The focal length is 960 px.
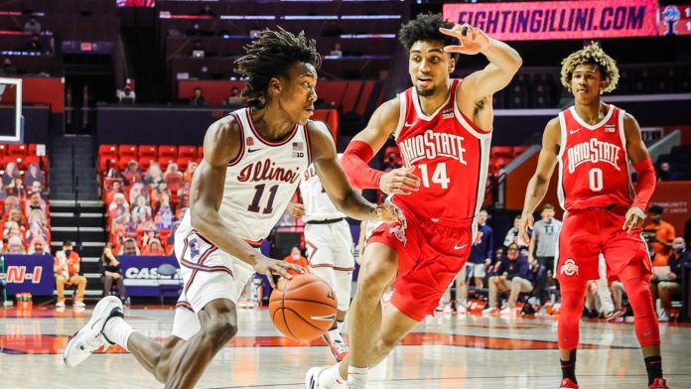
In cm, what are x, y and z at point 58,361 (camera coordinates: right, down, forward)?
(-222, 129, 744)

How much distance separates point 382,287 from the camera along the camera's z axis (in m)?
5.15

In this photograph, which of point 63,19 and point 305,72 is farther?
point 63,19

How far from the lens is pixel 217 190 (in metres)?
4.53

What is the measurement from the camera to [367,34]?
90.4 feet

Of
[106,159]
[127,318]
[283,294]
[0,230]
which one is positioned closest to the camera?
[283,294]

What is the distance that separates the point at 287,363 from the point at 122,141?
55.5ft

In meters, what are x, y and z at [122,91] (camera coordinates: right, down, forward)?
(-5.79, -2.67, 24.95)

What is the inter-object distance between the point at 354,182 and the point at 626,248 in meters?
1.93

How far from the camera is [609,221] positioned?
20.4ft

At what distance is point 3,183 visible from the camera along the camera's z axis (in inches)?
789

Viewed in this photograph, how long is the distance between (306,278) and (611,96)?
76.3 feet

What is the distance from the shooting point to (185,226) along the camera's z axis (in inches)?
188

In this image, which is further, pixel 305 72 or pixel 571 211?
pixel 571 211

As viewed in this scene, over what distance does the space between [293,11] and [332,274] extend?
20060 mm

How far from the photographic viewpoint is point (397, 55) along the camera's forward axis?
26750mm

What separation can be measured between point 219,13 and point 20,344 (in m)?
20.1

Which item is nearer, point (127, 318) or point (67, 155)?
point (127, 318)

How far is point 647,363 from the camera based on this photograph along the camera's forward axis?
5926 mm

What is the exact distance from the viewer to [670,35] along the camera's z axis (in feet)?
85.8

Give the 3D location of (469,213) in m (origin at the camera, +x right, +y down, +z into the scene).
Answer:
(0.70, 0.11, 5.43)

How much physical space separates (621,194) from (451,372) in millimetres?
1826

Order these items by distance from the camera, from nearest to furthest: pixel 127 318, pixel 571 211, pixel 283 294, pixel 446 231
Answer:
1. pixel 283 294
2. pixel 446 231
3. pixel 571 211
4. pixel 127 318
